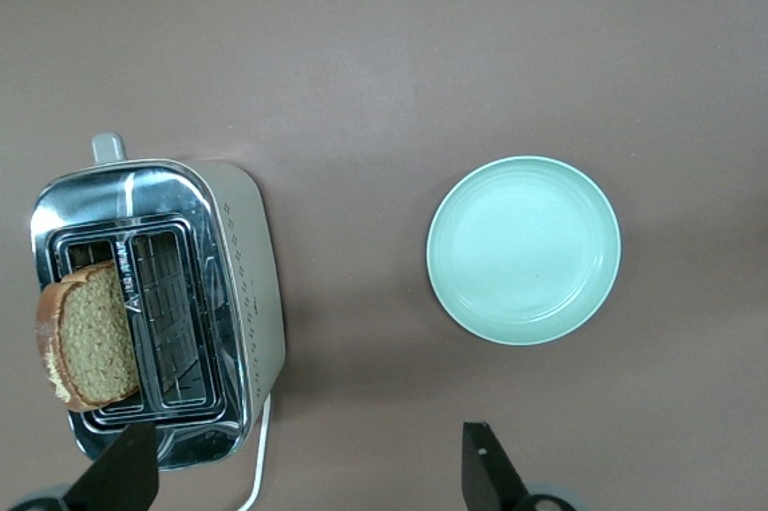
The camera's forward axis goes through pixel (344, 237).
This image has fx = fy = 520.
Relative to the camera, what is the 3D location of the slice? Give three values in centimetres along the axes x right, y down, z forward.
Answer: (-19.3, 6.4, 37.9)
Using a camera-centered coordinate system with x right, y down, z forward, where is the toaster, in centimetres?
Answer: (-12.3, -0.7, 39.0)
